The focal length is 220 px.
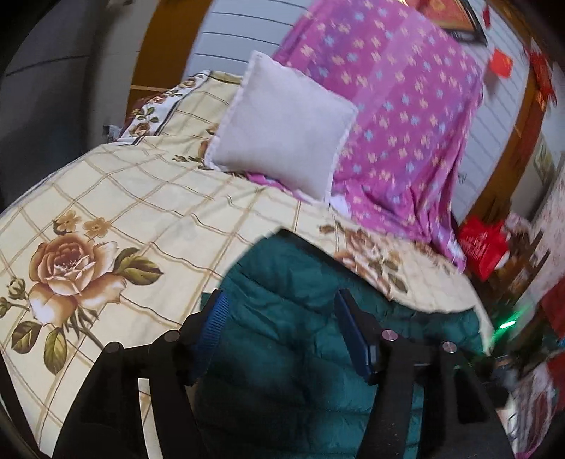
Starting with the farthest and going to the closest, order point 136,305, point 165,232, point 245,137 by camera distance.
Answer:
point 245,137 → point 165,232 → point 136,305

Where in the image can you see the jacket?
[283,318]

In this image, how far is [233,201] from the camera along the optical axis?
45.5cm

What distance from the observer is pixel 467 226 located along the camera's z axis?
3.360 feet

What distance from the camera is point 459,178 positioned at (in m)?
0.885

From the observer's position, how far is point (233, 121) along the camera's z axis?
1.783 ft

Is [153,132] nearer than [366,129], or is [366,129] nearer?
[153,132]

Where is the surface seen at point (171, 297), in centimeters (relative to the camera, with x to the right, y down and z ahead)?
(-14.2, 7.7, 24.4)

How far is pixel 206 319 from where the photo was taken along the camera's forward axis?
84 millimetres

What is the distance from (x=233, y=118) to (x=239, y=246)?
40.2 centimetres

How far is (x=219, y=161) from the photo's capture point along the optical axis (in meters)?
0.581

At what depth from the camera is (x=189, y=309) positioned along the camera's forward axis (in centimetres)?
24.3

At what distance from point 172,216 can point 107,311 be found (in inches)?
8.20

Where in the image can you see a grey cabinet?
[46,106]

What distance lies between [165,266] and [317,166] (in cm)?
52.7

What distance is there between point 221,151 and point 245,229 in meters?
0.299

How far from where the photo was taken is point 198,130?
614 mm

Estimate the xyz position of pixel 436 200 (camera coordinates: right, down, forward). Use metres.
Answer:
(0.704, -0.168, 0.800)

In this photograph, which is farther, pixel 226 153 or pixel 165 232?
pixel 226 153
